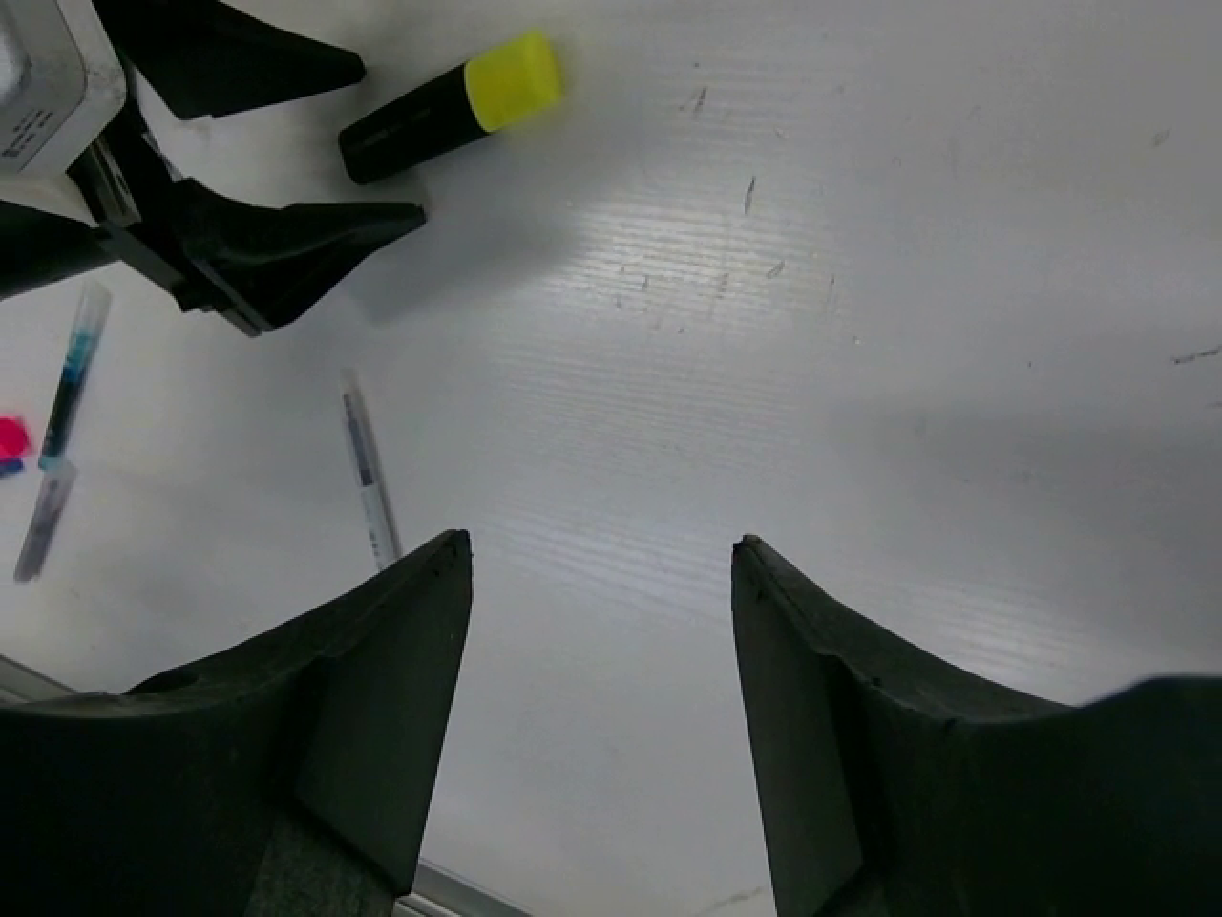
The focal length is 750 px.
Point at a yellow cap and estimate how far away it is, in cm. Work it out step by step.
Position in the image: (510, 77)
Opposite edges: (470, 101), (556, 61)
Apparent size = √((556 − 470)² + (101 − 61)²) = 95 px
Actual size ≈ 3.6 cm
Depth = focal length × actual size ÷ apparent size = 750 × 3.6 ÷ 95 = 28.4 cm
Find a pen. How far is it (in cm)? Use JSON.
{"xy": [96, 297], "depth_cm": 42.5}
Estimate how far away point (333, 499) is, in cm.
38.5
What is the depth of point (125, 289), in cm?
41.4
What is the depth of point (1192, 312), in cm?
22.2
